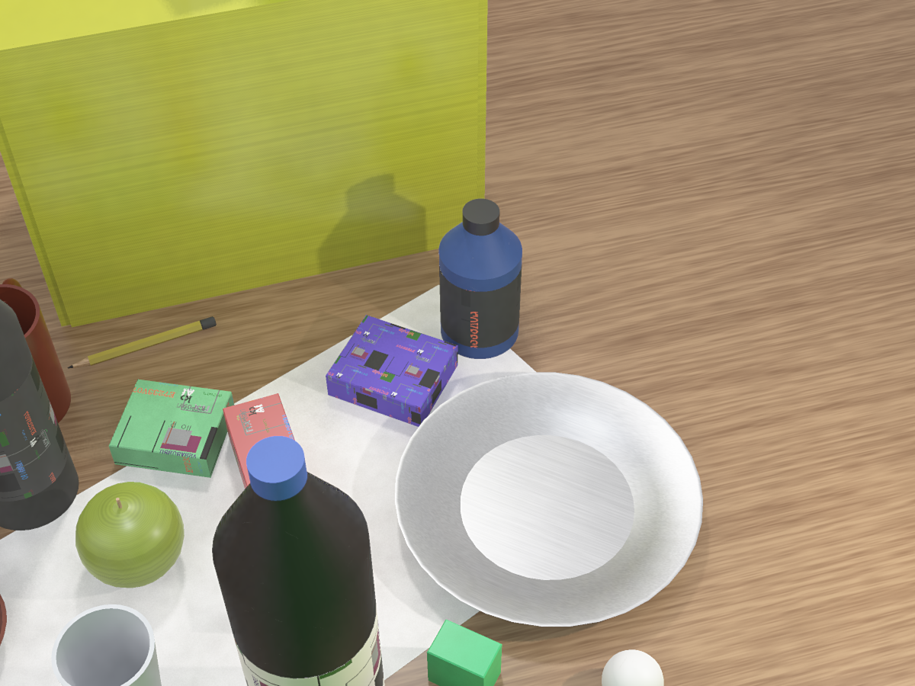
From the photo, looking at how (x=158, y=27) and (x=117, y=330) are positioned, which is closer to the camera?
(x=158, y=27)

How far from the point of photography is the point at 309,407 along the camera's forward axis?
1085mm

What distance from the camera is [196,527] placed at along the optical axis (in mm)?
1006

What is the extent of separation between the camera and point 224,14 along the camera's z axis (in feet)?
3.159

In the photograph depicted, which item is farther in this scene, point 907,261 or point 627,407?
point 907,261

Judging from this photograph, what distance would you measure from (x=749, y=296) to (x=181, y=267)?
0.509 m

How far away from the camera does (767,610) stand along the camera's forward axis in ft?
3.137

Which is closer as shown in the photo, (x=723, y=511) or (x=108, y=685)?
(x=108, y=685)

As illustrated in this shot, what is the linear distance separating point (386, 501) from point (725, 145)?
54.4 centimetres

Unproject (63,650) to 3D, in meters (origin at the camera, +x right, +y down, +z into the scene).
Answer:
(-0.257, 0.201, 0.841)

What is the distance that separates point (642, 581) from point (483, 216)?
0.311 metres

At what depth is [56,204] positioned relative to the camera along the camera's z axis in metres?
1.044

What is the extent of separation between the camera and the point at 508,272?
1052mm

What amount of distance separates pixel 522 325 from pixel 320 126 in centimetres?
25.0

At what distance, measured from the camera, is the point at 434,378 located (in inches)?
42.13

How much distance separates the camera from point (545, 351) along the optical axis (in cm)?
112.5

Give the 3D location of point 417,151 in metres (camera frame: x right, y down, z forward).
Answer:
(-0.035, -0.166, 1.116)
